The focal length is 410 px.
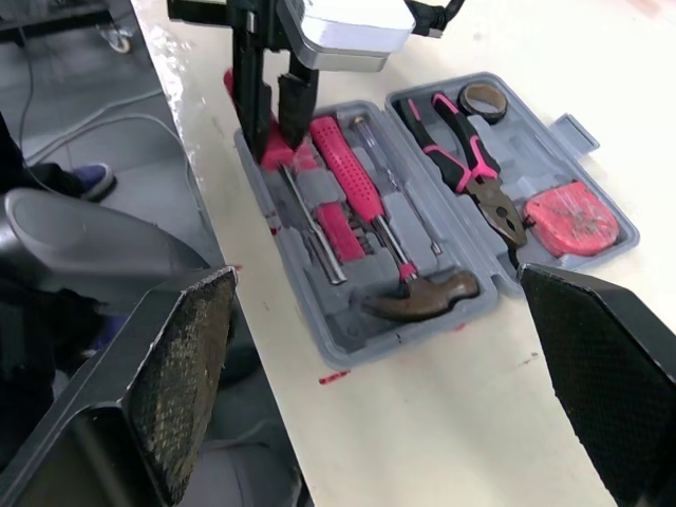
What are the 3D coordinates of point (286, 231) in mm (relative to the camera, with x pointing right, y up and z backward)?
(-35, 15, -270)

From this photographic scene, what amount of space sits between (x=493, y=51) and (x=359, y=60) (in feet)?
1.044

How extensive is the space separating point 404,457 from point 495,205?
0.183 meters

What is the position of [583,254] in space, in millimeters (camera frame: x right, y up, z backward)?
(167, 1, -281)

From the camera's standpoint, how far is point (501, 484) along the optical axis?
0.219 meters

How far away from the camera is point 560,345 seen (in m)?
0.085

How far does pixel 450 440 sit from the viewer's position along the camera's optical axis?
0.228 meters

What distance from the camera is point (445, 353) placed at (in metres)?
0.252

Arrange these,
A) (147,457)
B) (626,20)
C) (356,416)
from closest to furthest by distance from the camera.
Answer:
1. (147,457)
2. (356,416)
3. (626,20)

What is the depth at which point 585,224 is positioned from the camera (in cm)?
28.9

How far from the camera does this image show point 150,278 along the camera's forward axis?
0.427 metres

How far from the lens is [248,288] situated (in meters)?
0.264

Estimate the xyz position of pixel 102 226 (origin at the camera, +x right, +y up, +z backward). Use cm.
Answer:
(-22.8, 2.8, -39.4)

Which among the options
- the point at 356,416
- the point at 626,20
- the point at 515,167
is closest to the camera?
the point at 356,416

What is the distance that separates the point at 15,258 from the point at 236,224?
0.192 m

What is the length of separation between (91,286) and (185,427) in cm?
37.1

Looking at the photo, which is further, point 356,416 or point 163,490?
point 356,416

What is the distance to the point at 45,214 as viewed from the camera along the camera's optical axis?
1.159ft

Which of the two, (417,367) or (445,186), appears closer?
(417,367)

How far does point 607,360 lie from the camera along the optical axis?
0.069m

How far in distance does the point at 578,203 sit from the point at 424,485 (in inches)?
8.75

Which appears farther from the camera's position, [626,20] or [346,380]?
[626,20]

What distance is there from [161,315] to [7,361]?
11.13 inches
